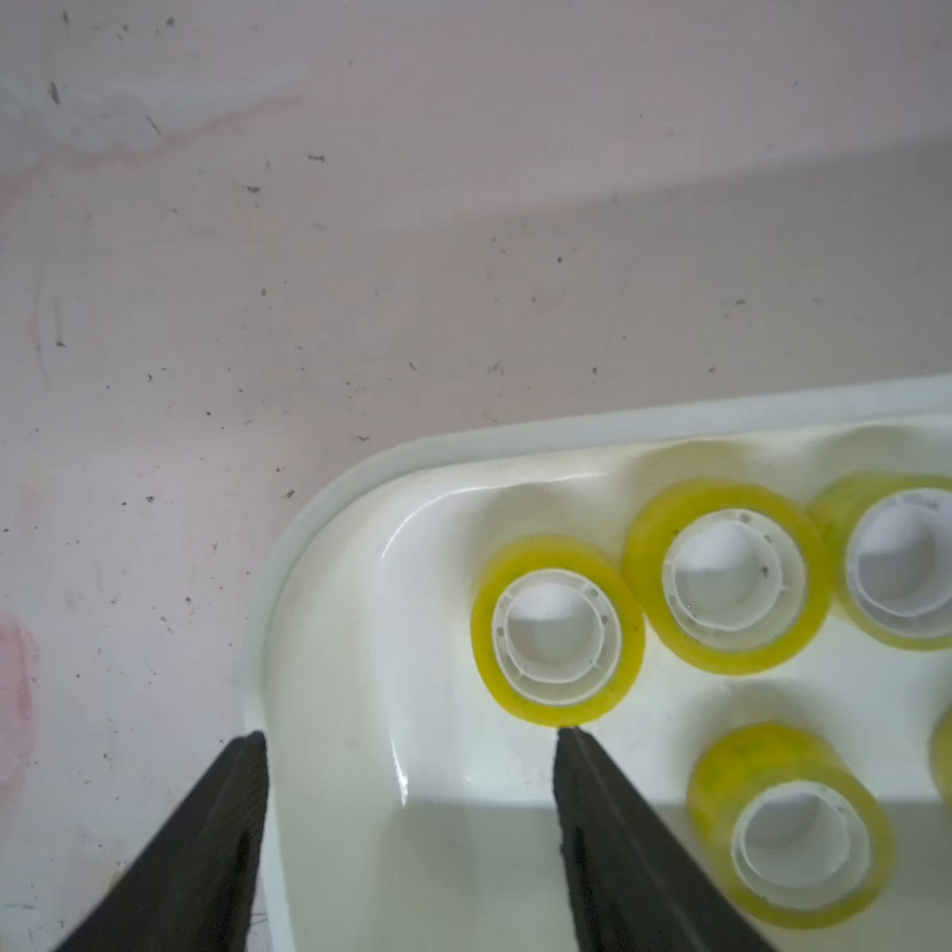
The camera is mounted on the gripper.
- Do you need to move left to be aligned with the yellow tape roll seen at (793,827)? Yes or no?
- no
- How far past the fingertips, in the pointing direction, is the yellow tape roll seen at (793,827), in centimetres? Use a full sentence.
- To be level with the yellow tape roll seen at (793,827), the gripper must still advance 3.7 cm.
